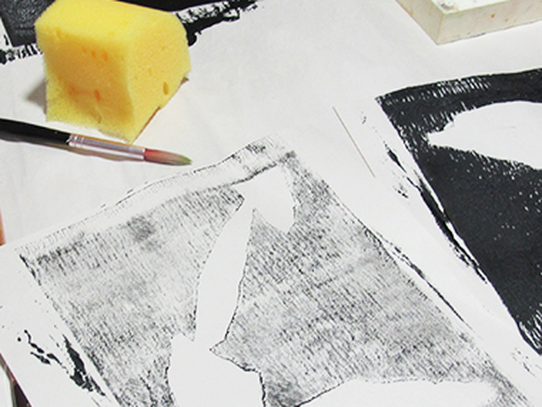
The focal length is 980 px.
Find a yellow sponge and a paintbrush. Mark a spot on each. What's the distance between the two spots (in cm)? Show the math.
Yellow sponge: at (110, 62), depth ≈ 45.0 cm
Paintbrush: at (13, 129), depth ≈ 47.0 cm
Offset across the image ≈ 5.7 cm
Depth offset = 47.0 - 45.0 = 2.0 cm
Distance = √(offset across the image² + depth offset²) = √(5.7² + 2.0²) = 6.0 cm
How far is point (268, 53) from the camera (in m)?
0.521
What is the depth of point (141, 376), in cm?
38.8
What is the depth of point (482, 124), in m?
0.481
